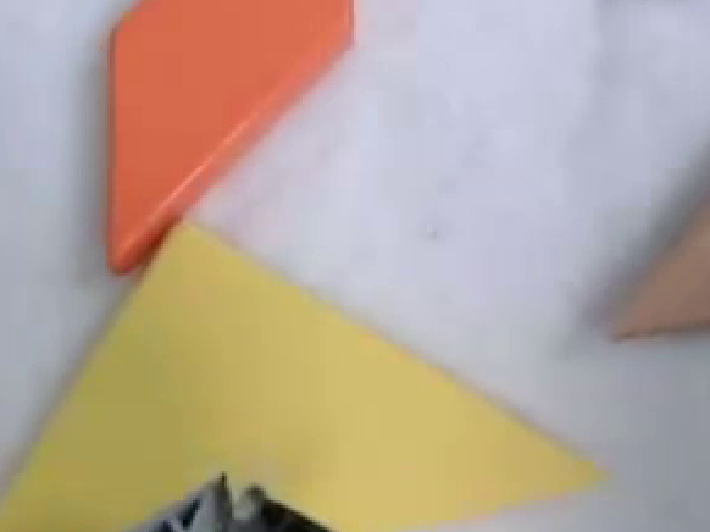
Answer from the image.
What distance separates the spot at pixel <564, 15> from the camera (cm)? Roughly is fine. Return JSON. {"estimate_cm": 16}
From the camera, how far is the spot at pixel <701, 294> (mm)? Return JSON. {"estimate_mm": 149}
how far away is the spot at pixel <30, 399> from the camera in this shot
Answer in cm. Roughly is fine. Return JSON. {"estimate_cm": 15}
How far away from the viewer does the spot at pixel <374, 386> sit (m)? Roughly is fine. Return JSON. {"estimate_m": 0.14}
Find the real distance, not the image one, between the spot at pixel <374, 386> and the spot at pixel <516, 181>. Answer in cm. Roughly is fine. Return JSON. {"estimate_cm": 4}
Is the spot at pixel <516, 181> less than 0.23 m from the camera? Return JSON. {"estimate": true}
